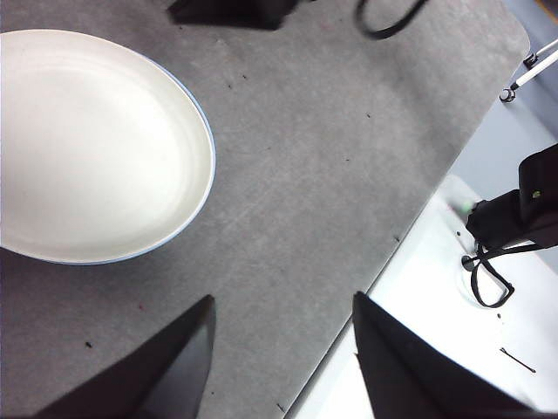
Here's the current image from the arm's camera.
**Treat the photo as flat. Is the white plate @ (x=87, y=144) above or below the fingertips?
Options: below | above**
above

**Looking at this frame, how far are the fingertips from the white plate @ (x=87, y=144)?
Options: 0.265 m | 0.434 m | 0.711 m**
0.265 m

